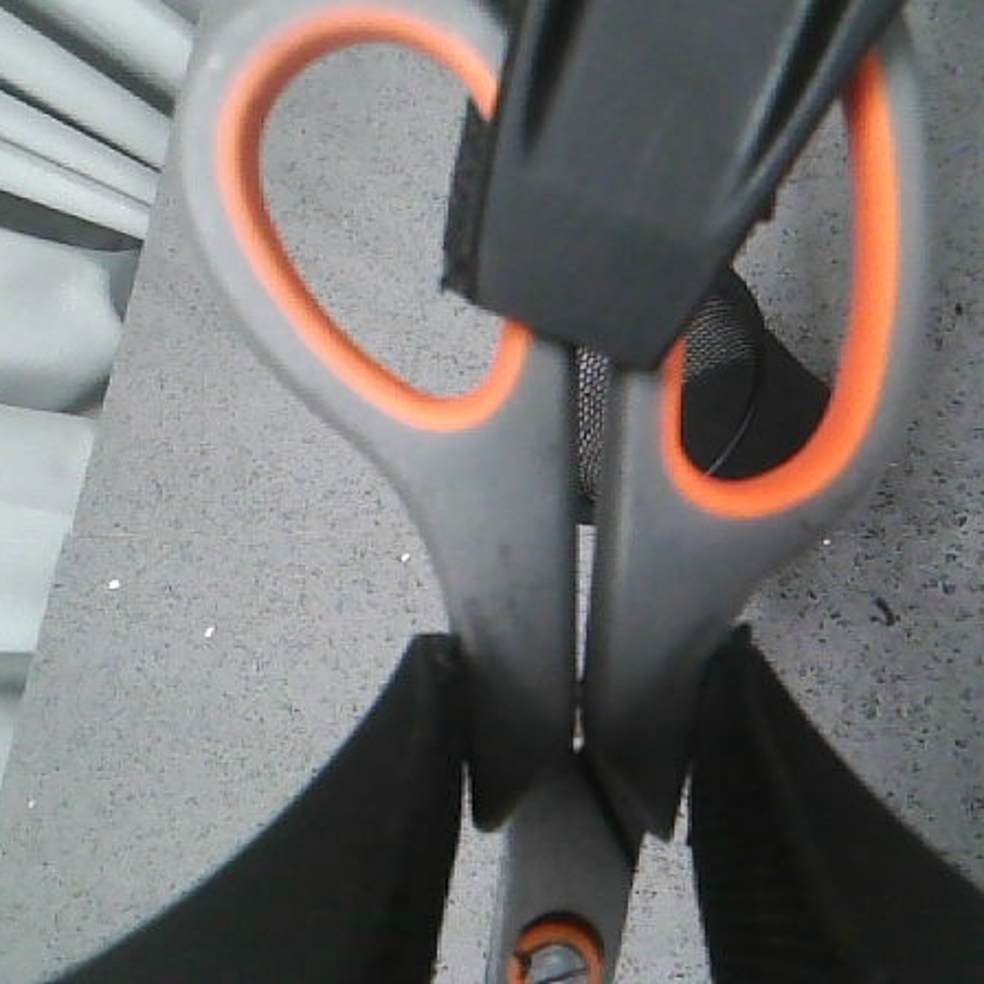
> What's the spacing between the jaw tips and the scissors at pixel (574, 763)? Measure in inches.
0.3 inches away.
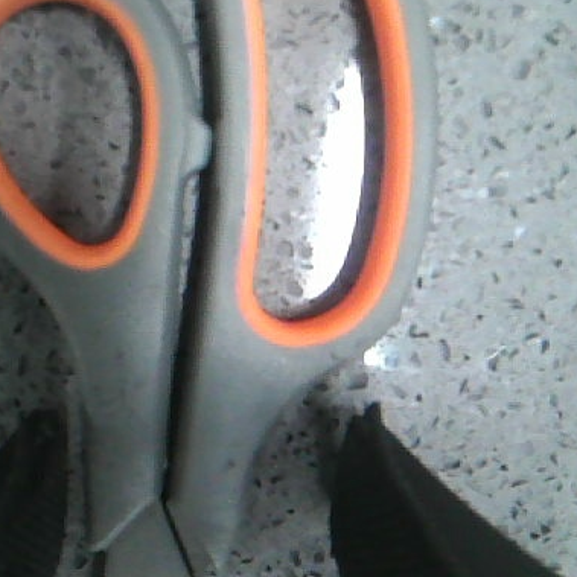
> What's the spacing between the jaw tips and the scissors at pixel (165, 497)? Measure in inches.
0.4 inches away.
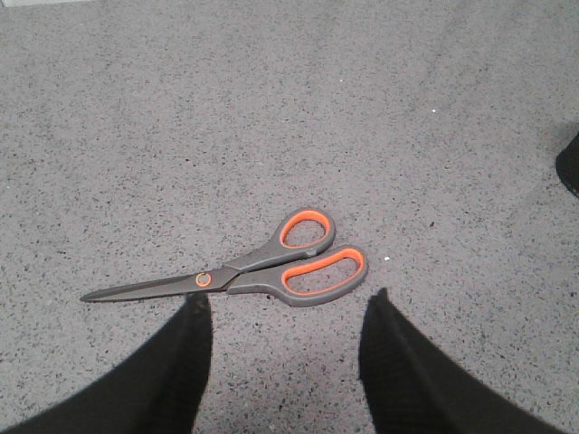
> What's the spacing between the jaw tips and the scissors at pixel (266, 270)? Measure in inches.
8.1 inches away.
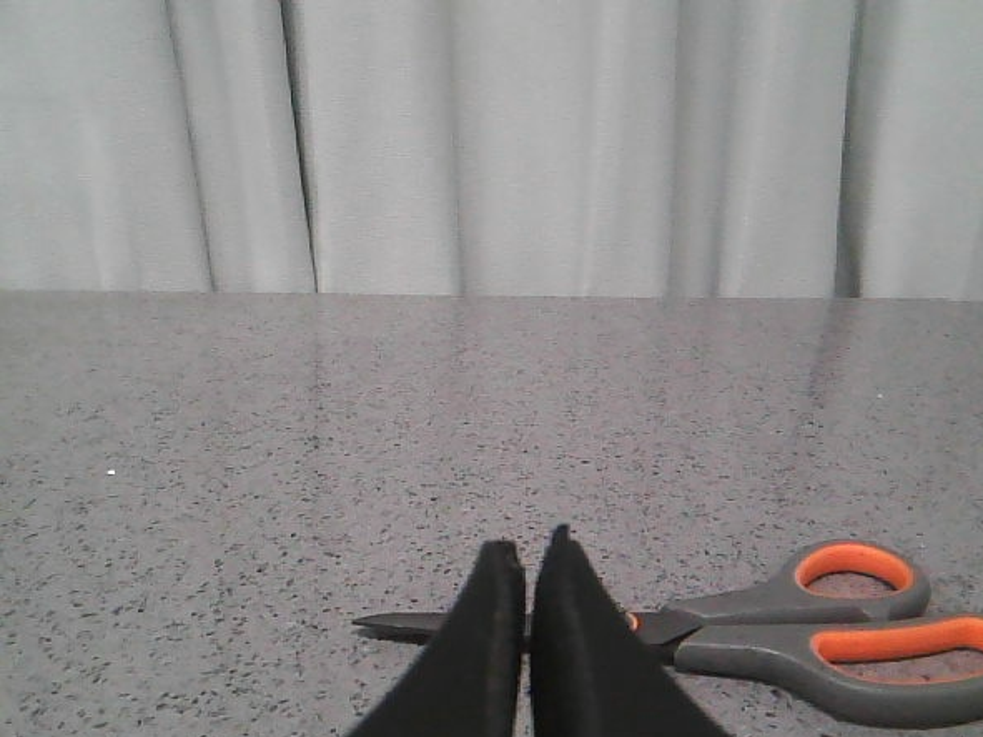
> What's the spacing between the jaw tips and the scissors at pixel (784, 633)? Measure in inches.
6.2 inches away.
